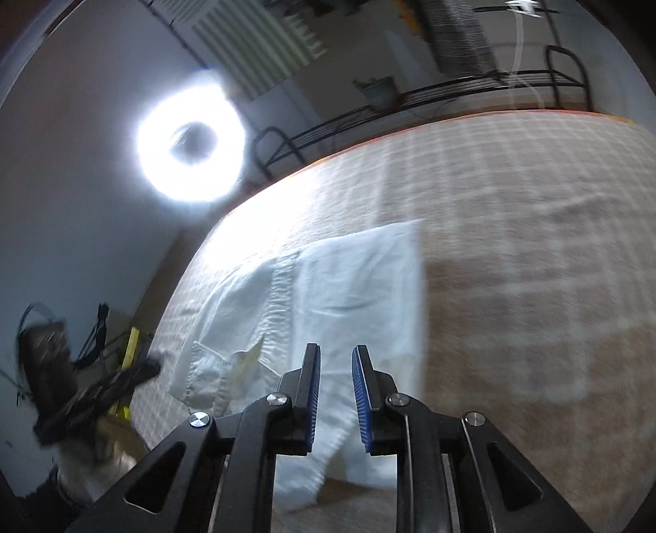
Prompt: Estimate the real-world distance between point (x=472, y=130) and point (x=488, y=359).
A: 20 cm
B: 32 cm
C: 13 cm
Response: B

Prompt: Estimate the real-world distance between point (x=522, y=182) and point (x=429, y=214).
A: 22 cm
B: 11 cm
Response: B

Prompt: Estimate the real-world distance between point (x=170, y=122) and point (x=452, y=351).
A: 107 cm
B: 29 cm
C: 45 cm
D: 70 cm
Response: D

Prompt: Are the camera and point (x=170, y=122) separated by more than 100 cm?
A: No
B: Yes
Response: A

Prompt: Which is farther away in this picture, point (x=488, y=359) or point (x=429, y=214)?
A: point (x=429, y=214)
B: point (x=488, y=359)
Response: A

Prompt: Can you see whether point (x=452, y=351) or point (x=472, y=130) is farther from the camera?
A: point (x=472, y=130)
B: point (x=452, y=351)
Response: A

Prompt: Can you tell how far point (x=514, y=256) is from the camera?
A: 15 cm
B: 22 cm
C: 11 cm
Response: A

Prompt: From this vantage point, how far off is point (x=522, y=182)?
A: 8 cm
B: 18 cm
C: 39 cm
Response: B

